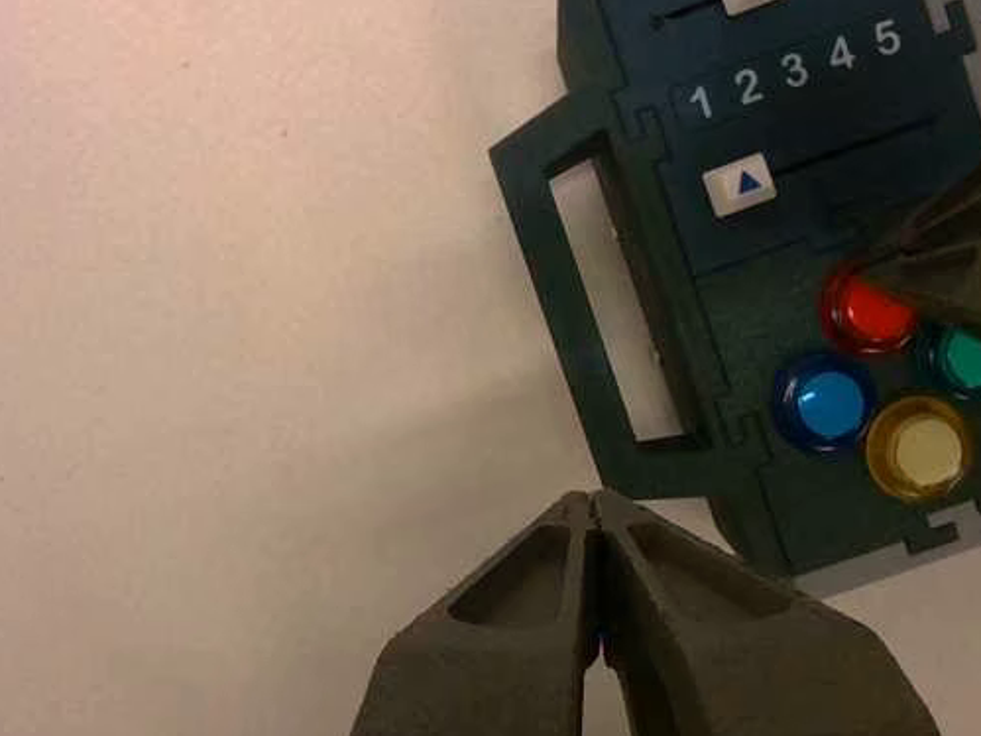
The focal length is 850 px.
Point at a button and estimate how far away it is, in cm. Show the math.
Pixel: (871, 317)
Edges: (823, 297), (908, 342)
Apparent size = √((908 − 823)² + (342 − 297)²) = 96 px
Real size ≈ 2.9 cm
Depth = focal length × real size / apparent size = 850 × 2.9 / 96 = 25.7 cm
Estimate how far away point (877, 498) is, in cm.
26.6
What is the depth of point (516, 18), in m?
0.339
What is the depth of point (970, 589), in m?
0.350
